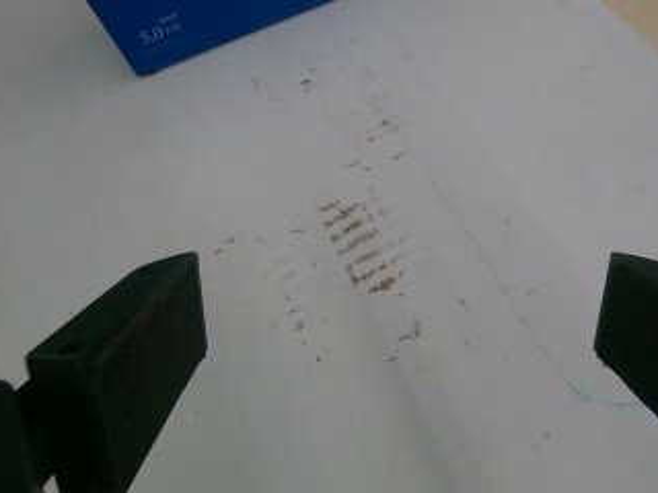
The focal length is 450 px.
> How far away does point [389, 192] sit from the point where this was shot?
0.293 metres
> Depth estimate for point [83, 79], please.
0.390 metres
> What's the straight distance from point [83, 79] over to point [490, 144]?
0.339 metres
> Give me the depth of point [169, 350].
0.081 metres
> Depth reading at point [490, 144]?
0.298 metres
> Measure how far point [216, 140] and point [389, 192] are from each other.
0.136 metres
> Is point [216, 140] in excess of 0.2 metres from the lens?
Yes
